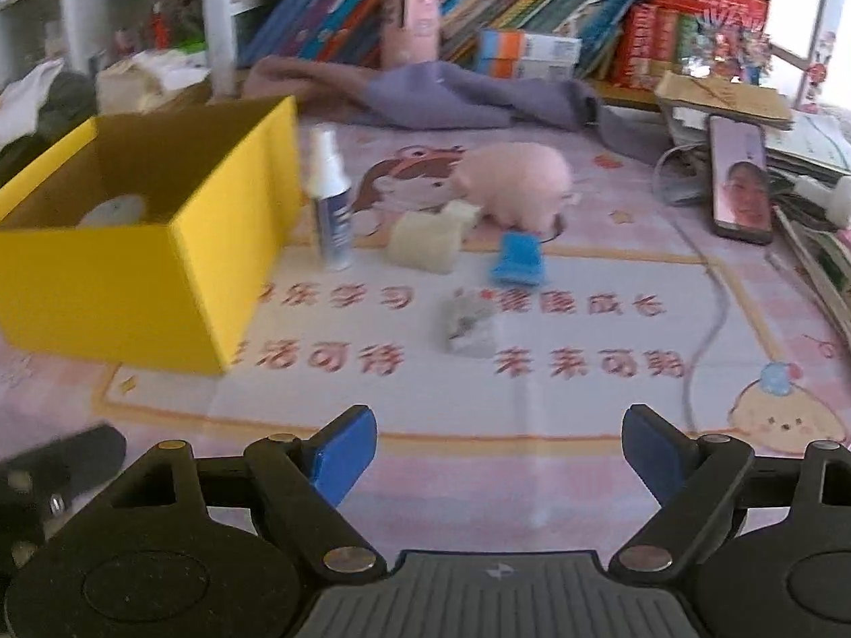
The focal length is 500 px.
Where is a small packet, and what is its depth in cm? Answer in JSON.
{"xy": [469, 325], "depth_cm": 33.8}
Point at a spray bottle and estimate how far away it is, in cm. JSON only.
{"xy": [329, 203], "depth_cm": 34.9}
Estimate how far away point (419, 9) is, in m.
0.61
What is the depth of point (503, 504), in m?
0.25
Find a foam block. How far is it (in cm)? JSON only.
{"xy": [426, 240], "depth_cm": 38.9}
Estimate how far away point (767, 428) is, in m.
0.30
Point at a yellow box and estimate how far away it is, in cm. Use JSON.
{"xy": [142, 263], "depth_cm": 23.0}
